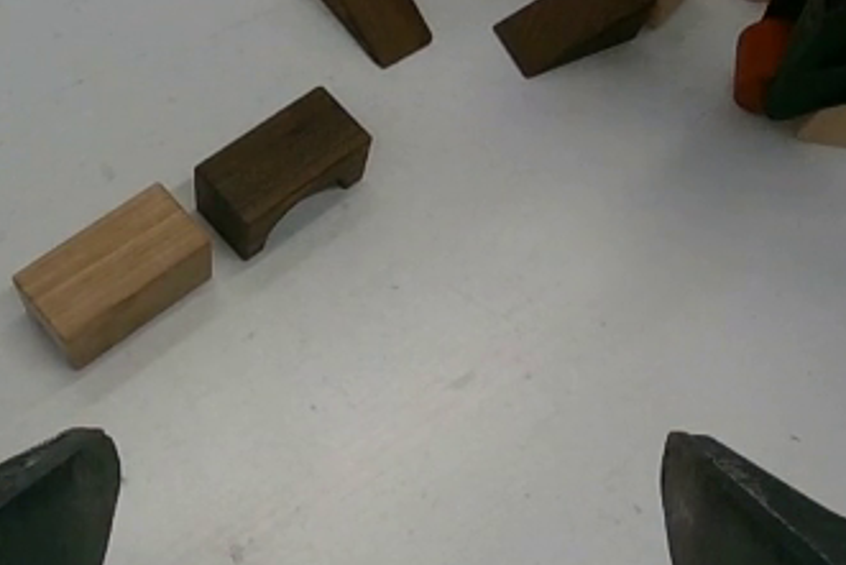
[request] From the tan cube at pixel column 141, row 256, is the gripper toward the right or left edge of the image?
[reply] right
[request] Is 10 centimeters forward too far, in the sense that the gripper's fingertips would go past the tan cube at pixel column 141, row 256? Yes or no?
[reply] no
